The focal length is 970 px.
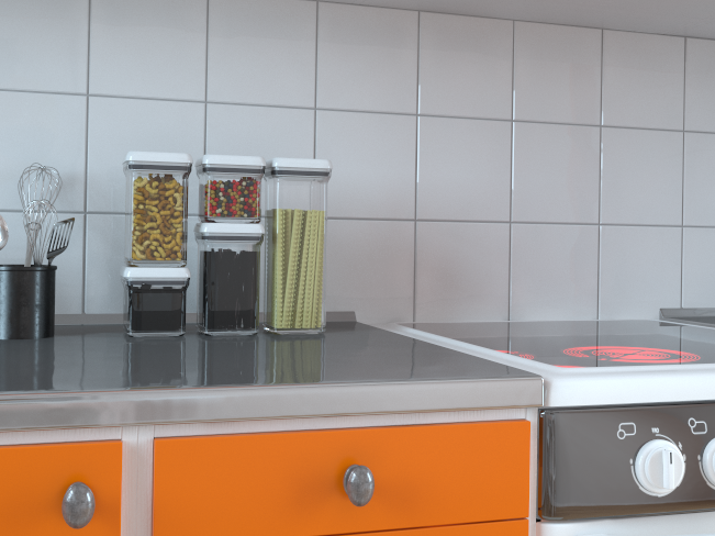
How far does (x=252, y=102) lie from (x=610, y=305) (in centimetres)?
78

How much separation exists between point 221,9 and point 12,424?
915 mm

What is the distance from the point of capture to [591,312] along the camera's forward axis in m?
1.84

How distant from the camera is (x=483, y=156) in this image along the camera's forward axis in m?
1.75

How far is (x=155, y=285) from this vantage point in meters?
1.37

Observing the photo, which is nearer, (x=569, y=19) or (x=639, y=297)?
(x=569, y=19)

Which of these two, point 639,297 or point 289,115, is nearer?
point 289,115

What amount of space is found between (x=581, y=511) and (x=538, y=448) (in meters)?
0.08

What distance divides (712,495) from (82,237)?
993mm

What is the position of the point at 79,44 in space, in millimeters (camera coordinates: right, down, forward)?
(-439, -353, 1533)

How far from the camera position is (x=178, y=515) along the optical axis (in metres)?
0.94

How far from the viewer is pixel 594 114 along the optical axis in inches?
71.7

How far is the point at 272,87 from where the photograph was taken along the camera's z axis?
1631 millimetres

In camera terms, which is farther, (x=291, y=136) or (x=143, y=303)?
(x=291, y=136)

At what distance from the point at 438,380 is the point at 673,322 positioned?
888 millimetres

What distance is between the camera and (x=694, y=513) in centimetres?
112

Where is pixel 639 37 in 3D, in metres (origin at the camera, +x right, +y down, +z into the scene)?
(0.54, -0.44, 1.85)

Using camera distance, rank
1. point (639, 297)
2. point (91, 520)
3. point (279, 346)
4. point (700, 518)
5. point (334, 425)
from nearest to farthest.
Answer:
point (91, 520) → point (334, 425) → point (700, 518) → point (279, 346) → point (639, 297)

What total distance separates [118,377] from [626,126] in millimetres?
1202

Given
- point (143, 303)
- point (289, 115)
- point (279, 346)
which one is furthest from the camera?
point (289, 115)

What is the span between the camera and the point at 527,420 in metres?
1.06

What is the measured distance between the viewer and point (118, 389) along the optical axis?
3.03 feet

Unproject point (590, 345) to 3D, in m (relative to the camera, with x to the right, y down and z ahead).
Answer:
(0.33, 0.11, 1.37)
